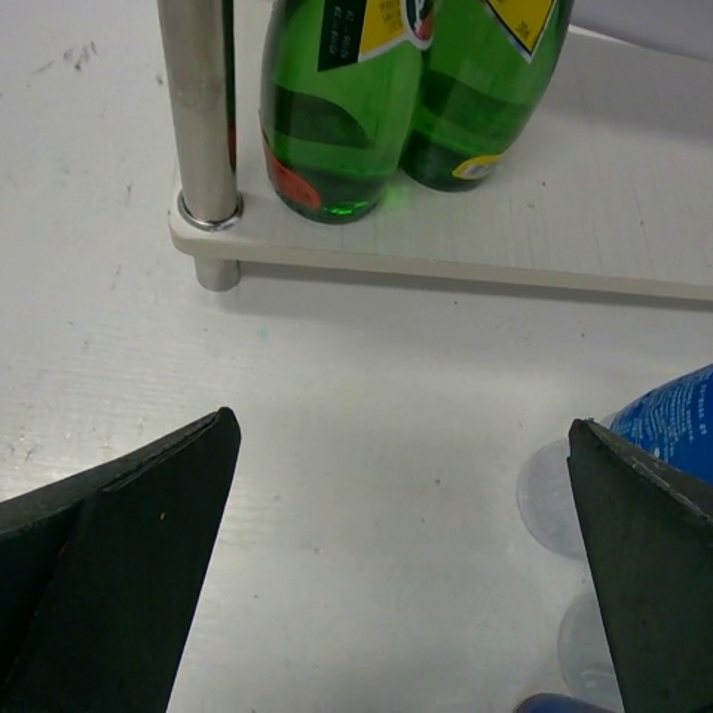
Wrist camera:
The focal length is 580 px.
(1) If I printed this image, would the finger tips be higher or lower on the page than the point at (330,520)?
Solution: Higher.
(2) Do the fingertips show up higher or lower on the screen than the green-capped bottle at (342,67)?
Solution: Lower.
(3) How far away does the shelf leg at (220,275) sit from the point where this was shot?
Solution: 0.323 m.
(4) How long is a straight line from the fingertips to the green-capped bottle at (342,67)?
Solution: 0.138 m.
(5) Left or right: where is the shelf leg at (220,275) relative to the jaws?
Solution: Left.
